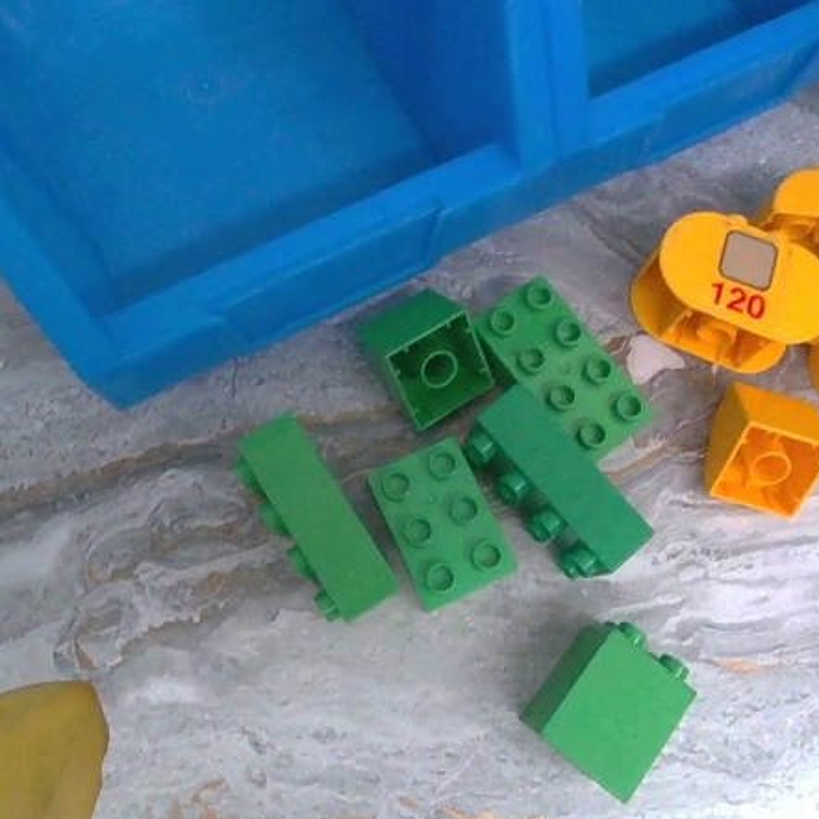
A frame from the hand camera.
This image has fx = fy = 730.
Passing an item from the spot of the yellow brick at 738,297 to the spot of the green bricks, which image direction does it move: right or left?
left
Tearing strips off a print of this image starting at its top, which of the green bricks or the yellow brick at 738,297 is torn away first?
the yellow brick
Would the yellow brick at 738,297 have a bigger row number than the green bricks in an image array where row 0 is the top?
no
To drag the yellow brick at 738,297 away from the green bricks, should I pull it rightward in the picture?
yes
